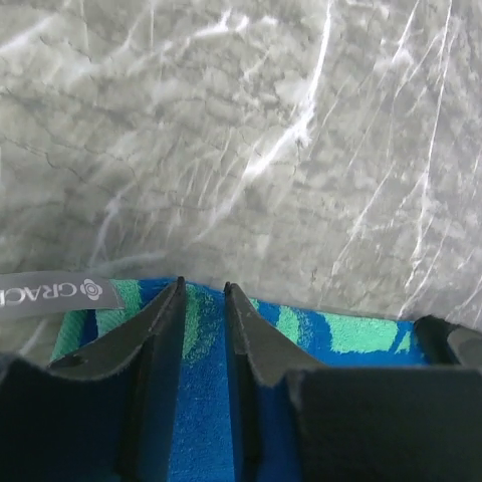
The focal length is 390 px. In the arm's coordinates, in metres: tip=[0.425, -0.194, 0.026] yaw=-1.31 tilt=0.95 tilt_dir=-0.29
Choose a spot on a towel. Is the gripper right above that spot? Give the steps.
Towel: at (342, 340)
Spot straight below the gripper: (192, 286)
Error right in the image ≈ 0.092 m
Error up in the image ≈ -0.041 m
Image right, in the arm's axes = (cos(yaw), sin(yaw)) = (cos(-1.31), sin(-1.31)) = (0.258, -0.966)
Image up, in the arm's axes = (-sin(yaw), cos(yaw)) = (0.966, 0.258)
Move = error right · image right + error up · image up = 0.092 · (0.258, -0.966) + (-0.041) · (0.966, 0.258) = (-0.016, -0.099) m
Goal = tip + move = (0.425, -0.194) + (-0.016, -0.099) = (0.409, -0.293) m
Distance to move = √((-0.016)² + (-0.099)²) = 0.100 m
Lined up (within 0.02 m)? 0.100 ≥ 0.02, so no
